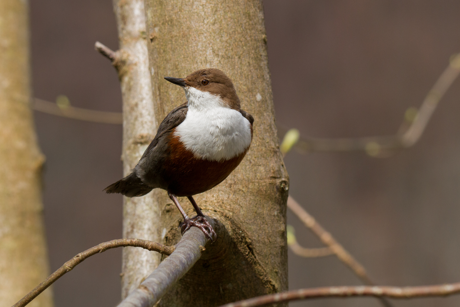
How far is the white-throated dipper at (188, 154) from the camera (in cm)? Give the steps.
Opposite edges: (211, 68), (141, 196)
Physical span ≈ 13.6 cm
Span in pixels = √((211 - 141)² + (196 - 68)²) = 146 px
Focal length ≈ 6990 px
Depth = focal length × physical span / span in pixels = 6990 × 13.6 / 146 = 651.1 cm
